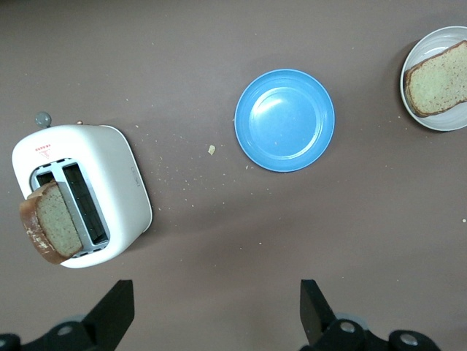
the blue plate est. width: 198 millimetres.
point-to-point distance the slice at pixel (46, 217)–the toaster at pixel (90, 160): 97 millimetres.
